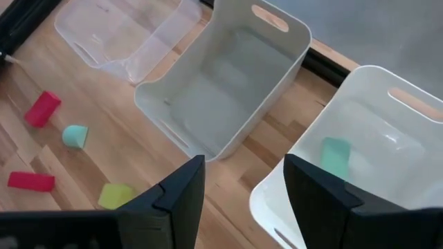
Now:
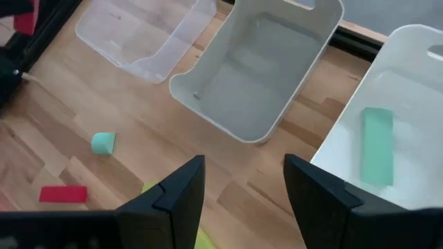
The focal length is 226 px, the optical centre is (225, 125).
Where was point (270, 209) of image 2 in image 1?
[222, 223]
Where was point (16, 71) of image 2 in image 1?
[0, 53]
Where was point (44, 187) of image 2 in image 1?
[14, 172]
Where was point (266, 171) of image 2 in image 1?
[223, 185]
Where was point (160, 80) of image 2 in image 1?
[136, 81]
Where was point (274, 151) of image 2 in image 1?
[235, 167]
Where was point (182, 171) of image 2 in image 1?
on the gripper
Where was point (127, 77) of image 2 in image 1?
[106, 73]
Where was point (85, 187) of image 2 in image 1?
[53, 177]
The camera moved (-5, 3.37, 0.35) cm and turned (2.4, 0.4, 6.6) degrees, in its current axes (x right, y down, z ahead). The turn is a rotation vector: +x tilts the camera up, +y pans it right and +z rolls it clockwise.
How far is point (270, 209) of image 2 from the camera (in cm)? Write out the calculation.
Same point in image 1: (222, 223)
Lens distortion: small
Corrected for the turn = (222, 223) rotated by (-2.4, -0.4, -6.6) degrees = (232, 234)
Disparity in x = 232 - 270 = -38 px
Pixels from centre = 232 - 225 = 7 px
Depth = (focal length * move right - pixels from centre * move ahead) / disparity = (226 * (-5) - 7 * 0.35) / (-38) = (-1130 - 2.45) / (-38) = -1132.45 / (-38) = 29.8 cm
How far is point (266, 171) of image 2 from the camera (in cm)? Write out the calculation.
Same point in image 1: (223, 185)
Lens distortion: small
Corrected for the turn = (223, 185) rotated by (-2.4, -0.4, -6.6) degrees = (229, 195)
Disparity in x = 229 - 266 = -37 px
Pixels from centre = 229 - 225 = 4 px
Depth = (focal length * move right - pixels from centre * move ahead) / disparity = (226 * (-5) - 4 * 0.35) / (-37) = (-1130 - 1.4) / (-37) = -1131.4 / (-37) = 30.6 cm
